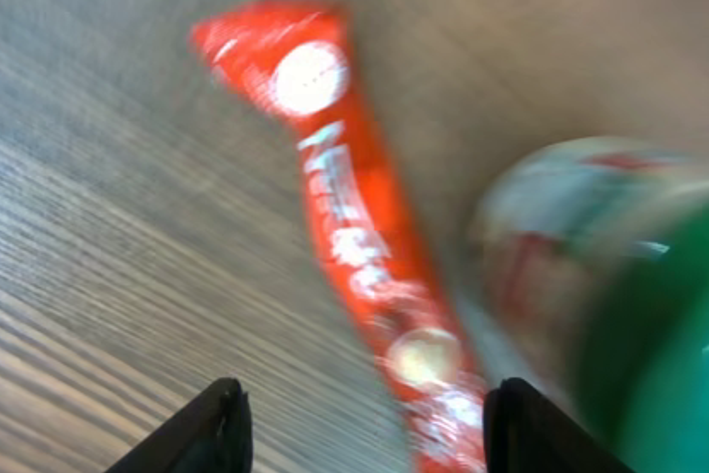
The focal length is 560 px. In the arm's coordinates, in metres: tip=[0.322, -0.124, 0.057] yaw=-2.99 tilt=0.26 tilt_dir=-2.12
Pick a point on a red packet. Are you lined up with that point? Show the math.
Red packet: pixel (274, 46)
Spot straight below the gripper: (335, 276)
Error right in the image ≈ -0.015 m
Error up in the image ≈ 0.062 m
Image right, in the arm's axes = (cos(yaw), sin(yaw)) = (cos(-2.99), sin(-2.99)) = (-0.989, -0.151)
Image up, in the arm's axes = (-sin(yaw), cos(yaw)) = (0.151, -0.989)
Move = error right × image right + error up × image up = -0.015 × (-0.989, -0.151) + 0.062 × (0.151, -0.989) = (0.024, -0.059) m
New position = tip + move = (0.322, -0.124) + (0.024, -0.059) = (0.346, -0.183) m
Distance to move = √(0.024² + (-0.059)²) = 0.064 m
Lined up (within 0.02 m)? 0.064 ≥ 0.02, so no
